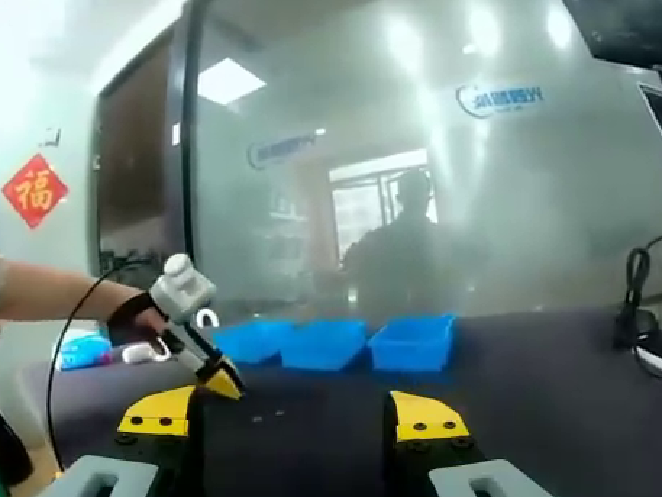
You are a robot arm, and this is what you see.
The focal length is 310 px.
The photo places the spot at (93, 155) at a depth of 141.1cm.
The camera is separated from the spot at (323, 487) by 18.4cm.
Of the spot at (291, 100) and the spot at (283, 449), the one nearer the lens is the spot at (283, 449).
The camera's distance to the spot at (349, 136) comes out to 78.8cm.
